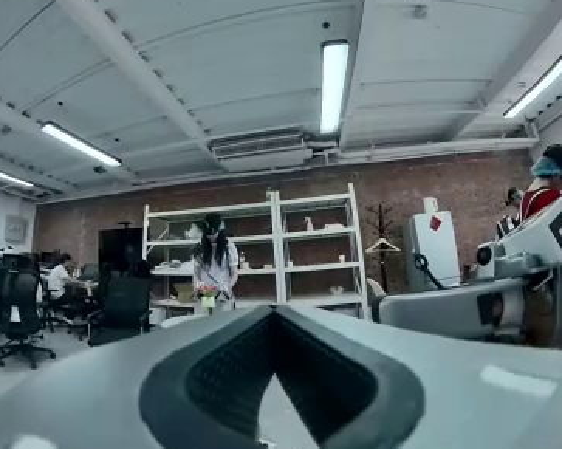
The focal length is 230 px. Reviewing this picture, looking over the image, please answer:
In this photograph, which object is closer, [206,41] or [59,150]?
[206,41]

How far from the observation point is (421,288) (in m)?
2.786

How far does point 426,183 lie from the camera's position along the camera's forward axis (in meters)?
3.437

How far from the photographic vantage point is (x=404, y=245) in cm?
327.1

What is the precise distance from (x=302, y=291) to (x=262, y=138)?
7.328ft

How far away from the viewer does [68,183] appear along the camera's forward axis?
4.118 m

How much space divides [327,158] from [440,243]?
1.936 metres

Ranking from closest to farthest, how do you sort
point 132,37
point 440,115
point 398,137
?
point 132,37 < point 440,115 < point 398,137

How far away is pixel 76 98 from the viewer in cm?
186.7

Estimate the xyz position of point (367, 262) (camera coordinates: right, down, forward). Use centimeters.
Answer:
(124.5, 56.2, 331.1)

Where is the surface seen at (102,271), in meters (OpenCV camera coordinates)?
(-2.971, 0.881, 3.379)

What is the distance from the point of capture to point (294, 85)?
2236 mm

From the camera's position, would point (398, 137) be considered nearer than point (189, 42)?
No

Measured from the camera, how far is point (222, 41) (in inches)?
61.76

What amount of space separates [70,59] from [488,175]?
601.0 centimetres

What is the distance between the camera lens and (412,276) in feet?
9.957

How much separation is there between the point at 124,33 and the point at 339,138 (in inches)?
112.08

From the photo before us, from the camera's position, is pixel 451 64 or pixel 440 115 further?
pixel 440 115

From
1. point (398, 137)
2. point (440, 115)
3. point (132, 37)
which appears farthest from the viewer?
point (398, 137)

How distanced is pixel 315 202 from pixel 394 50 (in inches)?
78.40

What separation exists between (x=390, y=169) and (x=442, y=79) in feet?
5.290

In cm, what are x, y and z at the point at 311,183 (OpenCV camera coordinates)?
(49.4, -64.3, 364.8)

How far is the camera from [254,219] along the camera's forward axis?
359.8cm
